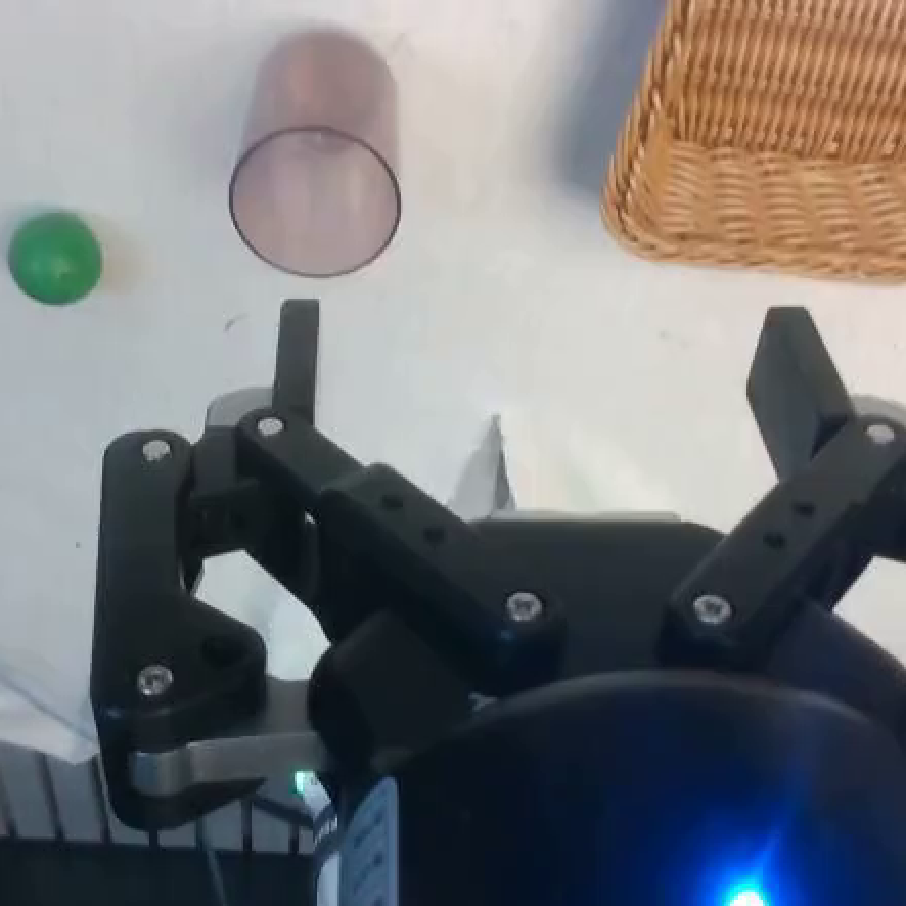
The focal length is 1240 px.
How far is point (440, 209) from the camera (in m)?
0.61
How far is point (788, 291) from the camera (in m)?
0.63
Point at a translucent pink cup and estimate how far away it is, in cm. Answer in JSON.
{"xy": [313, 154], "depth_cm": 47.9}
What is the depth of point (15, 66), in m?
0.56
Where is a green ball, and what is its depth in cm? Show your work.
Position in the image: (56, 256)
Opposite edges: (7, 255), (101, 255)
Apparent size = 101 - 7 = 94 px
Actual size ≈ 4.4 cm
Distance from the camera = focal length · actual size / apparent size = 1240 · 4.4 / 94 = 58.0 cm
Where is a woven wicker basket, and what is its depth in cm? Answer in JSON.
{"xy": [821, 127], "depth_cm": 55.4}
